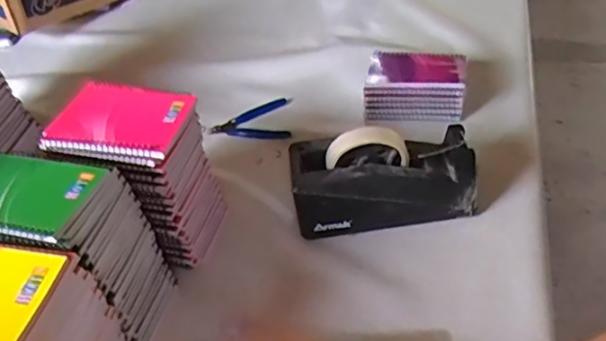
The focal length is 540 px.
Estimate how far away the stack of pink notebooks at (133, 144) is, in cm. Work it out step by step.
Opposite edges: (74, 96), (222, 222)
Real size ~ 21.3 cm
Apparent size = sqrt((222 - 74)**2 + (222 - 96)**2) = 194 px
Distance from the camera = focal length * real size / apparent size = 540 * 21.3 / 194 = 59.3 cm
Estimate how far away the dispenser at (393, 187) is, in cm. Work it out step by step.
Opposite edges: (291, 192), (476, 166)
Real size ~ 21.0 cm
Apparent size = sqrt((476 - 291)**2 + (192 - 166)**2) = 187 px
Distance from the camera = focal length * real size / apparent size = 540 * 21.0 / 187 = 60.6 cm
